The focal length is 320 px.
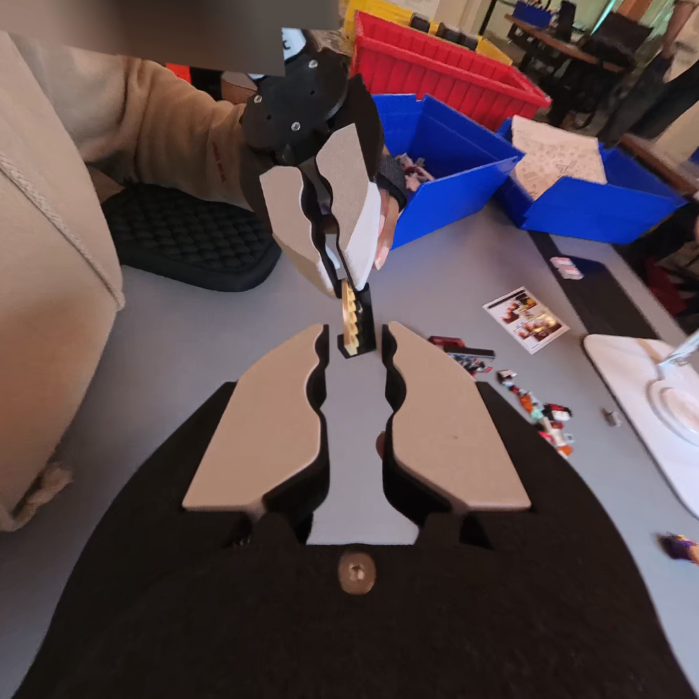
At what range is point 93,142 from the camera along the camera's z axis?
0.315m

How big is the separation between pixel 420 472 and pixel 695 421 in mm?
475

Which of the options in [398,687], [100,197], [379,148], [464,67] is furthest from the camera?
[464,67]

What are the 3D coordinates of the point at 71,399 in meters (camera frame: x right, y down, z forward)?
(-0.184, 0.033, 0.218)

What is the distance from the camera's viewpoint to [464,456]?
0.072m

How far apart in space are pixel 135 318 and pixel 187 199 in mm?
163

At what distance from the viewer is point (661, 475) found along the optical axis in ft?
1.020

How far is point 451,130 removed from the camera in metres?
0.547

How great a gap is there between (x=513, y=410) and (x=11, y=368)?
9.90 inches

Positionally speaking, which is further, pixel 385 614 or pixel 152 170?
pixel 152 170

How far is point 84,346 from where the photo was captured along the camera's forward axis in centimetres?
22.7

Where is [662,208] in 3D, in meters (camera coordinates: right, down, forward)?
(0.549, -0.247, 0.545)

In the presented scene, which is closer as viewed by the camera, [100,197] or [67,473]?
[67,473]

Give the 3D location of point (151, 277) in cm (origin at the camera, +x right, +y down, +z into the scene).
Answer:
(-19.1, -7.0, 31.7)

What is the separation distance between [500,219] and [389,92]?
0.355 m

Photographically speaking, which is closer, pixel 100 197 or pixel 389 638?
pixel 389 638

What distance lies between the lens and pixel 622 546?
5.5 cm

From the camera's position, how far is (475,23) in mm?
4909

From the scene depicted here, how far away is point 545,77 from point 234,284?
13.037 feet

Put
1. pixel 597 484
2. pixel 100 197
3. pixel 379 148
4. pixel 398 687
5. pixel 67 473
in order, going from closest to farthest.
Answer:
pixel 398 687
pixel 379 148
pixel 67 473
pixel 597 484
pixel 100 197

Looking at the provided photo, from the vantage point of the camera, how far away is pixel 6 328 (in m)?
0.180

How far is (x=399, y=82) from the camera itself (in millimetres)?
634

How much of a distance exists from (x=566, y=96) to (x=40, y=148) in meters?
3.834
